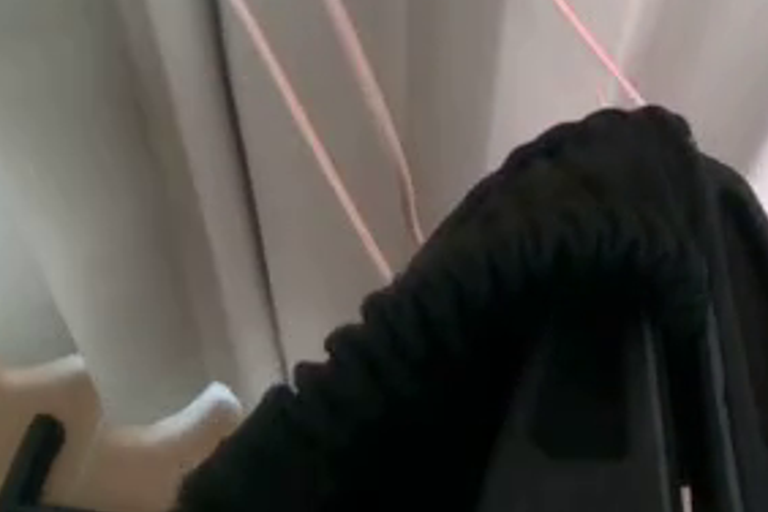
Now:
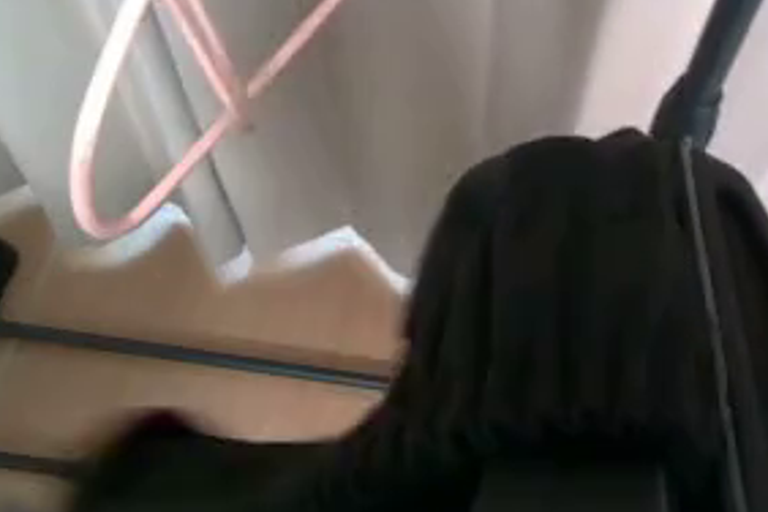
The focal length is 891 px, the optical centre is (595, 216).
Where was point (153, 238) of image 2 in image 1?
[201, 414]
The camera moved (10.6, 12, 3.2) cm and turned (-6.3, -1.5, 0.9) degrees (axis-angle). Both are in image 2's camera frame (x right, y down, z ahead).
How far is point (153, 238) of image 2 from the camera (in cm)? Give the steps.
Match in image 1: (201, 414)
Lens distortion: small
Corrected for the turn = (201, 414) rotated by (6.3, 1.5, -0.9) degrees = (238, 317)
Disparity in x = 238 − 153 = 85 px
Pixels from centre = 238 − 595 = -357 px
Depth = (focal length × move right − pixels from centre × move ahead) / disparity = (891 × 10.6 − (-357) × 3.2) / 85 = (9444.6 − (-1142.4)) / 85 = 10587 / 85 = 124.6 cm
